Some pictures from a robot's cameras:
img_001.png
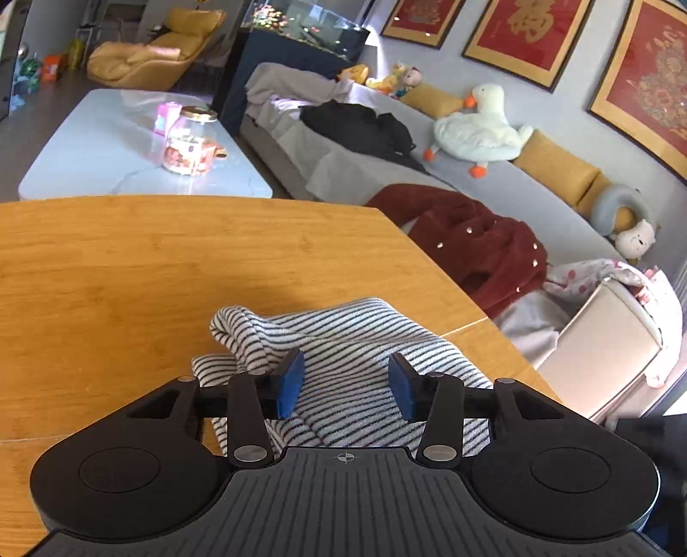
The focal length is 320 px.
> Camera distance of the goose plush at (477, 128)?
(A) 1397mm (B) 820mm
A
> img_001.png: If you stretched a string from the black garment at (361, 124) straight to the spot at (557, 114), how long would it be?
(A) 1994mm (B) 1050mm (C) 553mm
B
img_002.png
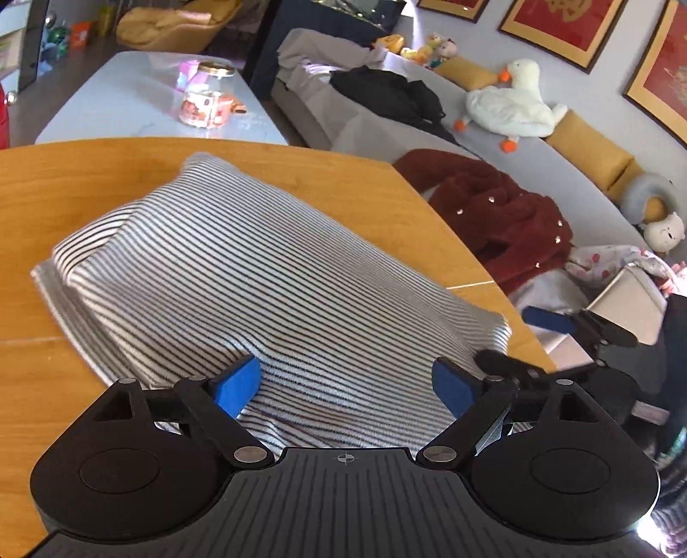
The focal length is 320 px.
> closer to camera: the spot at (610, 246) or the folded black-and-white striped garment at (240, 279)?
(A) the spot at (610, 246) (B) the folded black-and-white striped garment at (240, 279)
B
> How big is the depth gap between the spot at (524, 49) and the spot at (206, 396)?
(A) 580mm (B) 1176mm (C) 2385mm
B
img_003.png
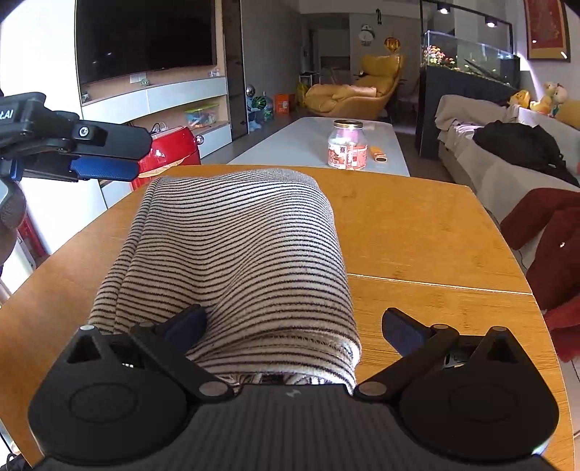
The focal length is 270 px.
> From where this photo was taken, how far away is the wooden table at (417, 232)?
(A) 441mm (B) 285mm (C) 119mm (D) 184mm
B
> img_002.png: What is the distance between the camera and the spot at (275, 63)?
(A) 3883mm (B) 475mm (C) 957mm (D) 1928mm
D
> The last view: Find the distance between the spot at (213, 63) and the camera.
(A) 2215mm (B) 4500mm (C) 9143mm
A
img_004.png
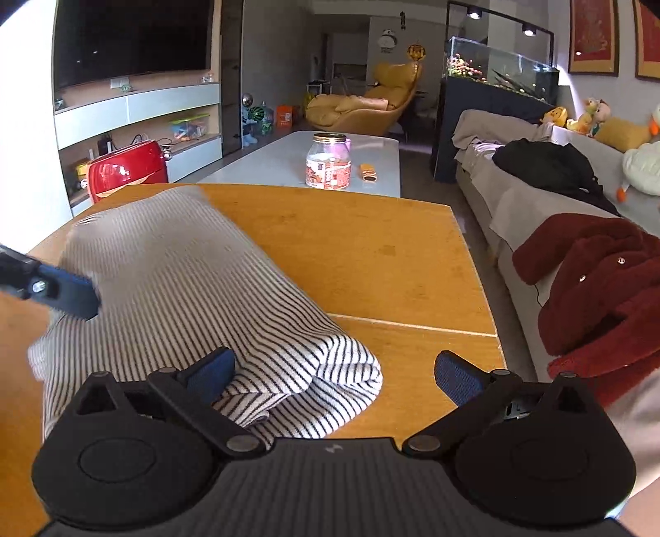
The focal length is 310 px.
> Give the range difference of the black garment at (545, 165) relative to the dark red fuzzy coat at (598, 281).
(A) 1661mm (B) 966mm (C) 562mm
C
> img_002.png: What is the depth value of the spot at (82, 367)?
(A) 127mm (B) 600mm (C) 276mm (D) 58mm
A
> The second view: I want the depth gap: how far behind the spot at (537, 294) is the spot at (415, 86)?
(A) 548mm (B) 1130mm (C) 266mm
A
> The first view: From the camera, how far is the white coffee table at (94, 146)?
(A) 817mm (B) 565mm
B
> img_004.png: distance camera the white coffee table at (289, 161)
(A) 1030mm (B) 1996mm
A
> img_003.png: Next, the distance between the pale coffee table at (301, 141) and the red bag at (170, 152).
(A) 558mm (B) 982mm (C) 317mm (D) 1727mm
A
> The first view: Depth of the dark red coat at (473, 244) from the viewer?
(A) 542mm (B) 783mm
B
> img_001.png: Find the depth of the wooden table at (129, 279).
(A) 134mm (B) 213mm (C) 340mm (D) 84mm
B
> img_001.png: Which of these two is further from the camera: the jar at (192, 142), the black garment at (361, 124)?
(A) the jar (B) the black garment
B
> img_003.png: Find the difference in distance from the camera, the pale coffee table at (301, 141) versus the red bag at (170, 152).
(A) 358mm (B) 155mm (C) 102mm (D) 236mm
A
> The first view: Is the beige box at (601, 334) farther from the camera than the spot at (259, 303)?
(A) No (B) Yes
B
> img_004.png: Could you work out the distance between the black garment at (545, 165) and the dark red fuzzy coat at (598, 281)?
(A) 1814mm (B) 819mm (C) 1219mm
B
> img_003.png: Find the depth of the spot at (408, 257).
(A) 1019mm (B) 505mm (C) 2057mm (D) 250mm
D
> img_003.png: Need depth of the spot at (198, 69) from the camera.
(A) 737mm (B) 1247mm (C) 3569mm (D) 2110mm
D
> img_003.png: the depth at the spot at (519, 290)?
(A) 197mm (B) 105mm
A
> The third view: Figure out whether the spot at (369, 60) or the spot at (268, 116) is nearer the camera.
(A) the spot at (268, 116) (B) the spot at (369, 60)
B
